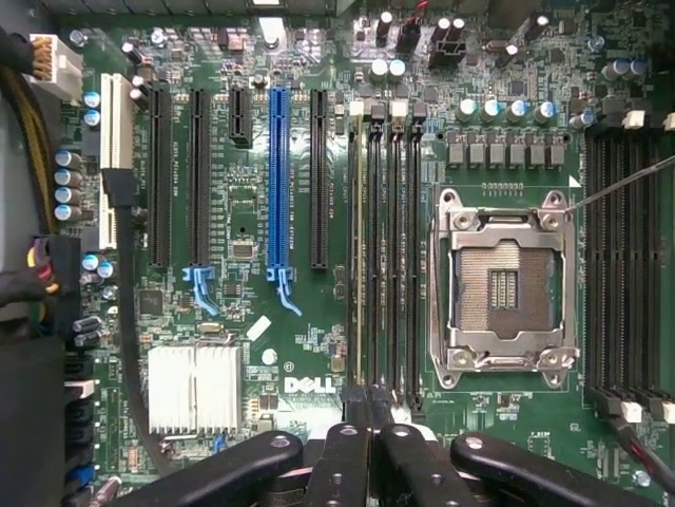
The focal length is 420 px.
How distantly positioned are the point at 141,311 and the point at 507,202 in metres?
0.198

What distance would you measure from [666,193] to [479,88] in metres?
0.114

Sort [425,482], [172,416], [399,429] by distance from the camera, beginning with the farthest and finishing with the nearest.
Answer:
[172,416], [399,429], [425,482]

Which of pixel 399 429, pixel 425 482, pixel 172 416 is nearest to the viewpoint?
pixel 425 482

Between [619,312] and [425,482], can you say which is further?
[619,312]

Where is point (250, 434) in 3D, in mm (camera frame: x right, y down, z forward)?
(-44, 91, 214)

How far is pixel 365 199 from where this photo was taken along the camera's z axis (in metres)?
0.214

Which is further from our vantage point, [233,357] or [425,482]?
[233,357]

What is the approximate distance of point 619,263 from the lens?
0.700ft

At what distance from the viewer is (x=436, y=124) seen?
0.216 m

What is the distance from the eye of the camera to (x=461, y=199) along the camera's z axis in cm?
21.6

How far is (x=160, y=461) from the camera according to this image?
21.1cm

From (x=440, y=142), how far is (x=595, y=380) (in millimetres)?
148

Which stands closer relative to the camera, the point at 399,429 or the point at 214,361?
the point at 399,429

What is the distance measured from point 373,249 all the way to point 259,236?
0.194 ft

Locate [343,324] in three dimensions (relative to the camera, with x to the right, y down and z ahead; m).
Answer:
(0.004, 0.034, 0.215)

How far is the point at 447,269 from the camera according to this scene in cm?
21.4

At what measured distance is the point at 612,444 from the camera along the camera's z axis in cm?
21.6

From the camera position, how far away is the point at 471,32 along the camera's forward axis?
21.7 cm

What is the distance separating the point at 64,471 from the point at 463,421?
198mm

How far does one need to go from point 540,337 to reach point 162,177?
8.25 inches

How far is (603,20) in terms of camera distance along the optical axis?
8.57 inches

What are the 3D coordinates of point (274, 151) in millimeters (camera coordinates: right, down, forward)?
(-31, -54, 208)
